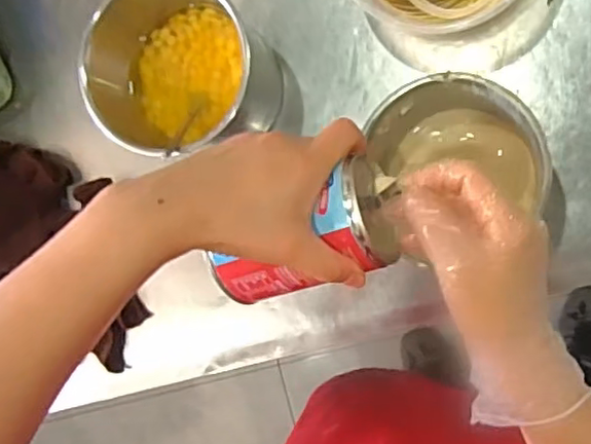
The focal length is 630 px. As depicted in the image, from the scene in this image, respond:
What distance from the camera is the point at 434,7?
490 millimetres

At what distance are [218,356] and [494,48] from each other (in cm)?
38.3

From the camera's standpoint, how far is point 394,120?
453 millimetres

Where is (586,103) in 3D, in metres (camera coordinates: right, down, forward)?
(0.235, -0.096, 0.479)

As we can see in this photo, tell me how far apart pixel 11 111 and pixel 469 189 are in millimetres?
504

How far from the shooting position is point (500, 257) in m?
0.314

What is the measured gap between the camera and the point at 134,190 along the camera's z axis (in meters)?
0.337

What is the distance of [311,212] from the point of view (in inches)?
14.41

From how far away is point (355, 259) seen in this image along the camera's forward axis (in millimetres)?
370

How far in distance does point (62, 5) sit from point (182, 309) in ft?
1.022

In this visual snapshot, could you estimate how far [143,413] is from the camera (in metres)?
1.577

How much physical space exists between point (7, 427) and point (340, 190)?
0.198m

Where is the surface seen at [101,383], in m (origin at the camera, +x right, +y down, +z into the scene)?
(-0.165, 0.145, 0.602)

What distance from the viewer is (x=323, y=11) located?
567 mm

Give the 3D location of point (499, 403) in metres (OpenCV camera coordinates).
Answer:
(0.110, 0.098, 0.322)

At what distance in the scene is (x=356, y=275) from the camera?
372 millimetres
